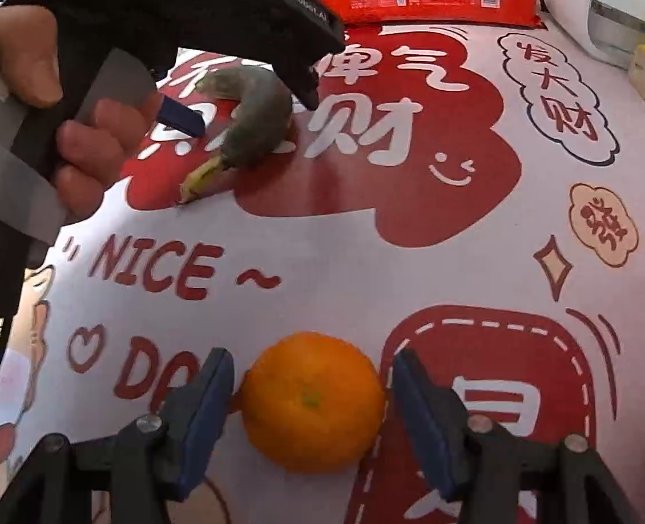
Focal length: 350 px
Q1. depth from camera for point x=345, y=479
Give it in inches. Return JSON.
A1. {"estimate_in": 4.2}

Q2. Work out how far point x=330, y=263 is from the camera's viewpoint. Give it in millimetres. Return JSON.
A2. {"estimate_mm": 157}

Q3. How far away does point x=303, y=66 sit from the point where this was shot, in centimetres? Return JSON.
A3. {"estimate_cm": 15.5}

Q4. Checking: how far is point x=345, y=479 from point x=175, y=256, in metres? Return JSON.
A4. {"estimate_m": 0.137}

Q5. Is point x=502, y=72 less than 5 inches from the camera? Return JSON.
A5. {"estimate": false}

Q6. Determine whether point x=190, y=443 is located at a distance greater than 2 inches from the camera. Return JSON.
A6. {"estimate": true}

